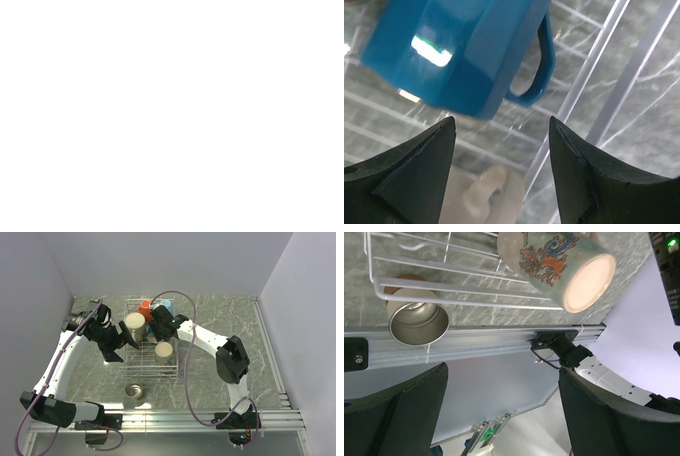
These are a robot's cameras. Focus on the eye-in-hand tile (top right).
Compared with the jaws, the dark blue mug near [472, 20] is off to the left.
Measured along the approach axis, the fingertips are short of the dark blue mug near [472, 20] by 0.7 inches.
